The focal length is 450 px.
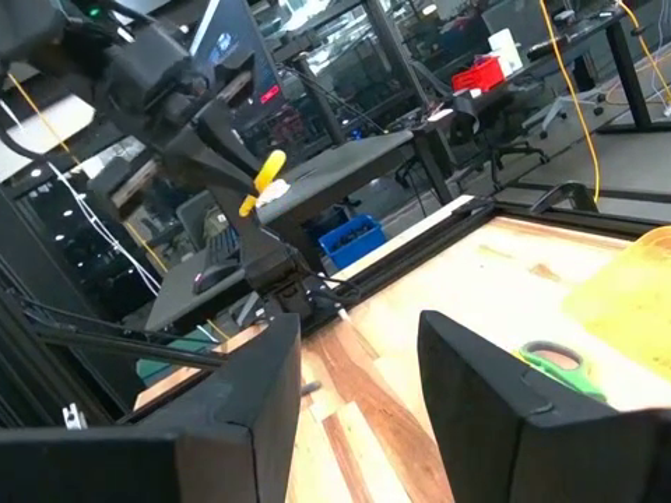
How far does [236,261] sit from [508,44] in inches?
81.44

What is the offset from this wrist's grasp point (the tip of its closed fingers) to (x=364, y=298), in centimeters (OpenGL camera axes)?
(4.0, -5.7, -62.5)

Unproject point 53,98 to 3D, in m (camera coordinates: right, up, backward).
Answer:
(-2.022, 1.098, -3.131)

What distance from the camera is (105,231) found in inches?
132.69

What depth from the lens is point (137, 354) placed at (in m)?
0.669

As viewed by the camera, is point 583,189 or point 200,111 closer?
point 200,111

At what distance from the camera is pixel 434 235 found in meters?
0.797

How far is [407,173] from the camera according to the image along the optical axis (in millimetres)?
3534

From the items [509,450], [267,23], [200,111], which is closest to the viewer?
[509,450]

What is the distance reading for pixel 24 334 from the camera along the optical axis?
24.34 inches

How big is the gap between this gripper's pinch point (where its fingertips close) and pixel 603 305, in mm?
404

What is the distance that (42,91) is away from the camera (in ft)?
10.197

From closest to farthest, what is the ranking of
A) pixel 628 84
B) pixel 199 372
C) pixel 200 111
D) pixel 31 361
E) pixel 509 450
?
pixel 509 450
pixel 200 111
pixel 31 361
pixel 199 372
pixel 628 84

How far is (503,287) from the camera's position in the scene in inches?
22.42

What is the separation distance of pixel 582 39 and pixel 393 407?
274.5cm

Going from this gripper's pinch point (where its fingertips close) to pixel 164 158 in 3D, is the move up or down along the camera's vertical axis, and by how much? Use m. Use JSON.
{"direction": "up", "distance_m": 0.092}

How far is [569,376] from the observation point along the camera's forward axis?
14.58 inches

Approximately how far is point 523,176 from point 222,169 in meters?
3.220

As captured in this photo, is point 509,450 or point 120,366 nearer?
point 509,450

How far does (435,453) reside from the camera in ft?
1.294

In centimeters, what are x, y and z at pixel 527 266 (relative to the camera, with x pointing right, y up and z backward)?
(24.2, -1.9, -58.4)

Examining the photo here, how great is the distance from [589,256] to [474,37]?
11.796 feet

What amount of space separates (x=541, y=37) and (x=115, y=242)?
3.345 meters

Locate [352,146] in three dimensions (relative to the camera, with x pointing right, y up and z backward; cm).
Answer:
(5.0, 31.3, -135.1)

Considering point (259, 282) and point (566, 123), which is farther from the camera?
point (566, 123)

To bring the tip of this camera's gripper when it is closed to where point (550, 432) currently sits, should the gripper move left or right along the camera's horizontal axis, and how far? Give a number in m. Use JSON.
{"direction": "right", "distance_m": 0.021}

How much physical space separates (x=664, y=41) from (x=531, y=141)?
3.254 ft
